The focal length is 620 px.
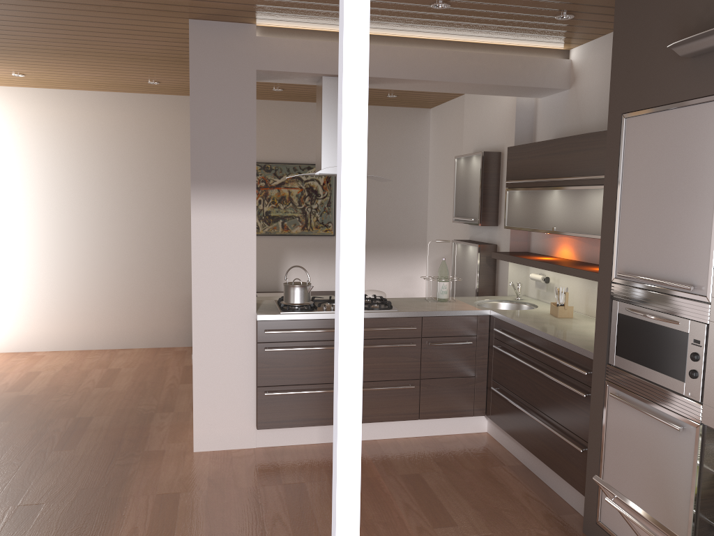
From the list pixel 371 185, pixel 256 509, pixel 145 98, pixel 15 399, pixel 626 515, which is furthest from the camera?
pixel 371 185

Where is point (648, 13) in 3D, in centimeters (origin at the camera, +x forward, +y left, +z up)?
(261, -123, 107)

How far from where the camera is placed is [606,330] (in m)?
2.91

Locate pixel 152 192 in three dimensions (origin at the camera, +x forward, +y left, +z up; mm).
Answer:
(6561, 2171, 803)

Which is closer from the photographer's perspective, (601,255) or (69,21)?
(601,255)

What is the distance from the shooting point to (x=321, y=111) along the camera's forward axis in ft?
13.2

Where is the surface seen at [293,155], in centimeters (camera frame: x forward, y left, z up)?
(683, 71, 124)

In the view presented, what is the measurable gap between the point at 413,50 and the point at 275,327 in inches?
78.8

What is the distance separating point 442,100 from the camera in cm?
655

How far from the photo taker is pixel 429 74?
406 cm

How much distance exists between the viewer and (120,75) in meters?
5.50

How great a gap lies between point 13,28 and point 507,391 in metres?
3.96

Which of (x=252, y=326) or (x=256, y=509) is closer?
(x=256, y=509)

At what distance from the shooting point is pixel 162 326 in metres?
6.74

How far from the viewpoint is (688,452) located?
2.42 m

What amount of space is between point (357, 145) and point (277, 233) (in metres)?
6.38

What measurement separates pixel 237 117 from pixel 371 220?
11.2 ft

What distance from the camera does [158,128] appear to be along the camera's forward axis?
6.50 meters

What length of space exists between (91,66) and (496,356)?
4.00 metres

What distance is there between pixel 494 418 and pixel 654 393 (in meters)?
1.71

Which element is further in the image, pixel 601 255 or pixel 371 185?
pixel 371 185

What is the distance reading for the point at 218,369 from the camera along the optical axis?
157 inches

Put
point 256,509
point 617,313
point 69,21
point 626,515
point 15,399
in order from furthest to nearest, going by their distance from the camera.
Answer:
point 15,399 → point 69,21 → point 256,509 → point 617,313 → point 626,515
